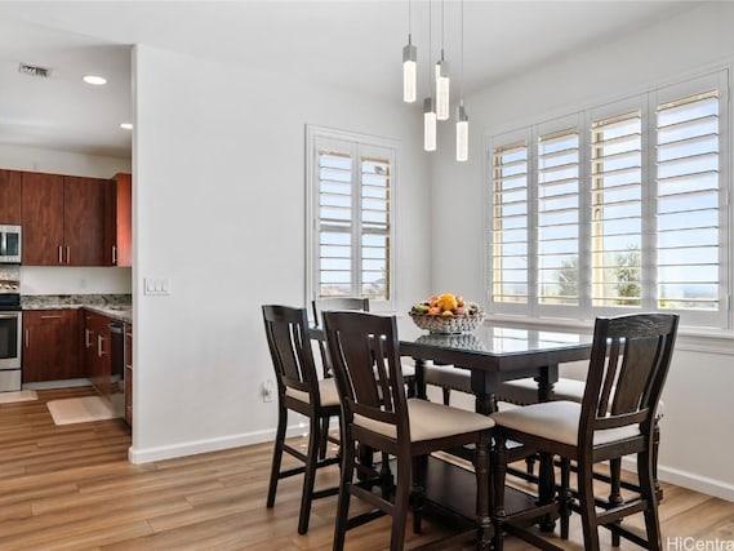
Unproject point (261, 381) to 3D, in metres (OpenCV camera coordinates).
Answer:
(-0.76, 0.76, 3.94)

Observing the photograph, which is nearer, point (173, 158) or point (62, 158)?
point (173, 158)

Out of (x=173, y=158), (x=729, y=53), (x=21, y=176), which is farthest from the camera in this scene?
(x=21, y=176)

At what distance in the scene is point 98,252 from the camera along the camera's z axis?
6.23m

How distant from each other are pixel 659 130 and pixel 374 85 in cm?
204

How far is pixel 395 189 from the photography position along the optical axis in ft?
15.2

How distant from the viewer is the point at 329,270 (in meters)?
4.27

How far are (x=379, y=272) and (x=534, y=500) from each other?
7.69 ft

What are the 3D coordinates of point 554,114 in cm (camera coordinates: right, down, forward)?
(128, -111, 381)

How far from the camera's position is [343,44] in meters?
3.52

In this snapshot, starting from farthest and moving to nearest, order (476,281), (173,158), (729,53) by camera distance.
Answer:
(476,281)
(173,158)
(729,53)

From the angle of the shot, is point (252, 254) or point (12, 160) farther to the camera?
point (12, 160)

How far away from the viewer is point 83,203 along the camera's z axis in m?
6.15

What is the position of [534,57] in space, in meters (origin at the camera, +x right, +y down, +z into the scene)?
(1.13, -1.47, 3.74)

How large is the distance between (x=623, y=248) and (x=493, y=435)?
174 cm

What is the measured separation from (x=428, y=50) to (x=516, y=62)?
0.67 meters

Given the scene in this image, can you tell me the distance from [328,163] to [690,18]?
2.46 m

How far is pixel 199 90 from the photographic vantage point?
369 centimetres

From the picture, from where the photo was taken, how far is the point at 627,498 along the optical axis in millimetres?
2871

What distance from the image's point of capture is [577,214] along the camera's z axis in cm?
364

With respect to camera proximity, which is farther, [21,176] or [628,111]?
[21,176]

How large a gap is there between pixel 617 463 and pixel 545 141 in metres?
2.34

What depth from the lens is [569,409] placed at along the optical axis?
2281 mm
